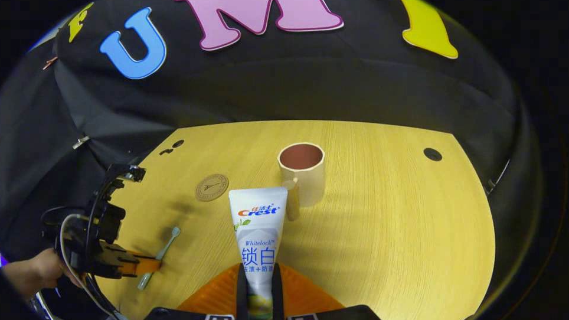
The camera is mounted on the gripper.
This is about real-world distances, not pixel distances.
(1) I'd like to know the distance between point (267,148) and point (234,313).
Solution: 50.2 cm
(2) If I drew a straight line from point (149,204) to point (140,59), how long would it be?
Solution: 56.1 cm
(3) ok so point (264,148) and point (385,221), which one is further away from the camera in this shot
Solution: point (264,148)
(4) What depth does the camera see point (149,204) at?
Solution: 42.9 cm
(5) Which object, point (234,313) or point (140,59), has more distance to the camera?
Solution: point (140,59)
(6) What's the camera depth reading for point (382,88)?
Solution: 44.1 cm
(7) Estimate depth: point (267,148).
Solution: 54.4 cm
